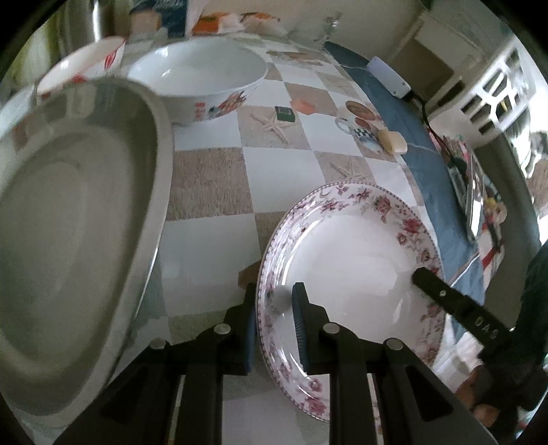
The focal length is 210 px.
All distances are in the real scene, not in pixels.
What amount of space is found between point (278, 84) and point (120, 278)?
0.861 ft

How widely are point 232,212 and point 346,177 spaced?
114 millimetres

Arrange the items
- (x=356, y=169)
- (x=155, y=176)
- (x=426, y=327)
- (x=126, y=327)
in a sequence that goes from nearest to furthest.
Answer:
(x=126, y=327) < (x=155, y=176) < (x=426, y=327) < (x=356, y=169)

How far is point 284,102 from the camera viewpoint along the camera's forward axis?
0.203 metres

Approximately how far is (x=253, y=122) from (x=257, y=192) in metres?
0.080

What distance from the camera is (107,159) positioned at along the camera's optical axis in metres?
0.101

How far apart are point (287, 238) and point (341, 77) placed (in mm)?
329

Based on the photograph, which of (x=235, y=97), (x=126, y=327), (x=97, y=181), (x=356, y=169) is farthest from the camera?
(x=356, y=169)

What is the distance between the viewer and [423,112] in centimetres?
34.0

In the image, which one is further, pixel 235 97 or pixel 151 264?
pixel 235 97

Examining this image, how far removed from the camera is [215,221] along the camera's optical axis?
0.139m

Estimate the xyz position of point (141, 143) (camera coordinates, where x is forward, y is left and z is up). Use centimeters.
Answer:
(9.6, 7.6, 5.3)

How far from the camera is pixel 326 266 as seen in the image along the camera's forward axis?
148 mm

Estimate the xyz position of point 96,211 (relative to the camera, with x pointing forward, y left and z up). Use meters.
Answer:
(0.091, 0.104, 0.014)

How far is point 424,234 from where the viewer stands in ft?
0.528

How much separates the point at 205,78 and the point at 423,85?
810mm

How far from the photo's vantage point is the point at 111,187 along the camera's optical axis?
9.8 centimetres

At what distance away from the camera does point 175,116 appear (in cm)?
11.8

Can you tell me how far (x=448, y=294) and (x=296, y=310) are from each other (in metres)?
0.133

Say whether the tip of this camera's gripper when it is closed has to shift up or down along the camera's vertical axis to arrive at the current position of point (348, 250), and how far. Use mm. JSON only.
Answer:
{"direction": "up", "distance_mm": 23}

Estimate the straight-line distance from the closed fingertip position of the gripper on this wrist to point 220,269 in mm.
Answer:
36

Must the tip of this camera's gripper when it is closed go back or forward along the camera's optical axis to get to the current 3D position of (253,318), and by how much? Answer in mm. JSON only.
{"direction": "back", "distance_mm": 37}

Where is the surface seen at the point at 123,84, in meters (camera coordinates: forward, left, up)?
(0.089, 0.104, 0.105)

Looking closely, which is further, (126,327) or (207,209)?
(207,209)

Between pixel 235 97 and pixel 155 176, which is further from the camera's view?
pixel 235 97

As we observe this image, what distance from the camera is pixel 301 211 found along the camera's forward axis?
138mm

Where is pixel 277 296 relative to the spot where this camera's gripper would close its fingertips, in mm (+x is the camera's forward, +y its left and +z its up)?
(-2, -3, -4)
